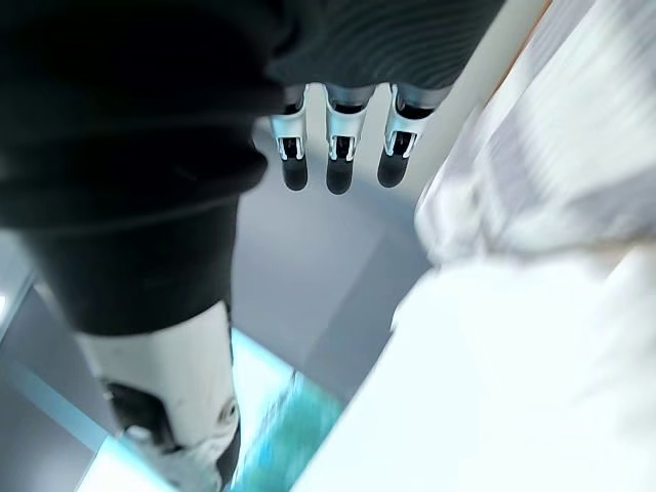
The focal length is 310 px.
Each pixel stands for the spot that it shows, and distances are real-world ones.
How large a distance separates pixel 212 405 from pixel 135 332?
3.1 cm

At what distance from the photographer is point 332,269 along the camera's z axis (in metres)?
1.453

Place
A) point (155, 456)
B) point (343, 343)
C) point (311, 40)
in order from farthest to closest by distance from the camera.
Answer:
point (343, 343) > point (155, 456) > point (311, 40)

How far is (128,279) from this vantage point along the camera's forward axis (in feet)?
0.205

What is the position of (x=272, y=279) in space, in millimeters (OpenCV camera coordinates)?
(-228, 102, 1482)

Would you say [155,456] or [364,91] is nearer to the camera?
[155,456]

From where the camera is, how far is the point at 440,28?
6.5 centimetres

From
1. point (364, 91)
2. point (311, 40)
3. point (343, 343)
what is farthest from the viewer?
point (343, 343)

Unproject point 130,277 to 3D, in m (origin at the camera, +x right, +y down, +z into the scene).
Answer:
(-0.038, 0.004, 0.062)

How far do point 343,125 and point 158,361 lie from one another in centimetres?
12.7

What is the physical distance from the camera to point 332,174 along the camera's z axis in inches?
7.33

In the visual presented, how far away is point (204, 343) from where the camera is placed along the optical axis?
3.06 inches

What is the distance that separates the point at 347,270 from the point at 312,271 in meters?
0.169

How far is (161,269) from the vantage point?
64 millimetres

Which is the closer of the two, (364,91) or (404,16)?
(404,16)

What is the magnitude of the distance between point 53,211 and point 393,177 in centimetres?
15.3

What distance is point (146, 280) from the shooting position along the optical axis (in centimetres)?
6.4

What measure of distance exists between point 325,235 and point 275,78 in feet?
4.556

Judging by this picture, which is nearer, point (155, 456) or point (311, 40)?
point (311, 40)

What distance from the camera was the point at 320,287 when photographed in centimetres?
146.0

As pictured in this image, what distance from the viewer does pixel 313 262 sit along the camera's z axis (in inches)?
57.55

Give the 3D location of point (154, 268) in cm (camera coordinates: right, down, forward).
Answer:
(-3.4, 0.2, 6.3)

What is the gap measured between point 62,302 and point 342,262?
1.392m
